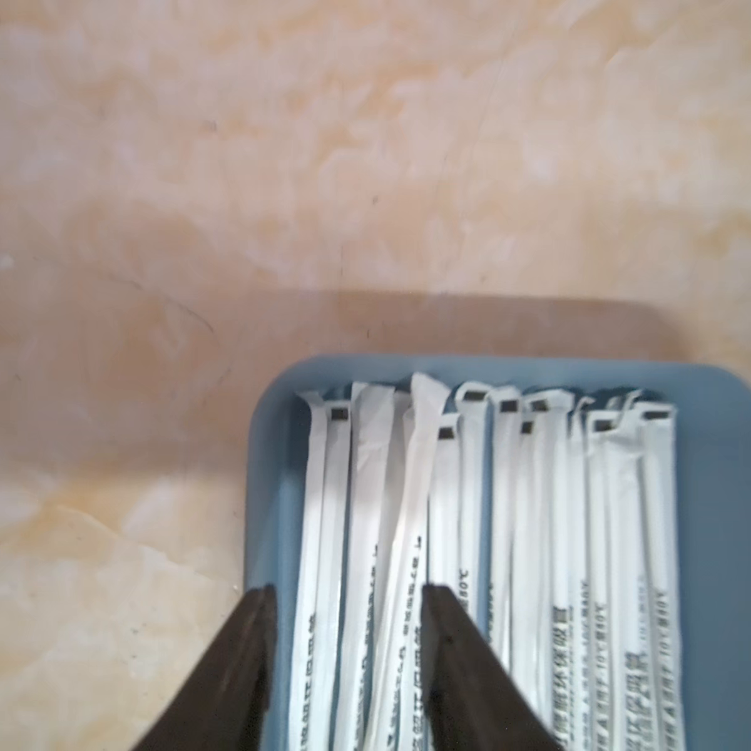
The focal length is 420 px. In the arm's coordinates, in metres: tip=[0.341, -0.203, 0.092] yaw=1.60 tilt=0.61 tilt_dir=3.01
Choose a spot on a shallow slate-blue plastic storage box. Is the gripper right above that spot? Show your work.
Shallow slate-blue plastic storage box: at (728, 514)
Where the gripper would land: (323, 536)
Error right in the picture: about 0.152 m
Error up in the picture: about 0.007 m
Picture right, in the arm's axes = (cos(yaw), sin(yaw)) = (cos(1.60), sin(1.60)) = (-0.029, 1.000)
Picture up, in the arm's axes = (-sin(yaw), cos(yaw)) = (-1.000, -0.029)
Move = error right * picture right + error up * picture up = 0.152 * (-0.029, 1.000) + 0.007 * (-1.000, -0.029) = (-0.011, 0.152) m
Goal = tip + move = (0.341, -0.203) + (-0.011, 0.152) = (0.330, -0.051) m
Distance to move = sqrt((-0.011)^2 + 0.152^2) = 0.152 m
Lined up (within 0.02 m)? 0.152 >= 0.02, so no
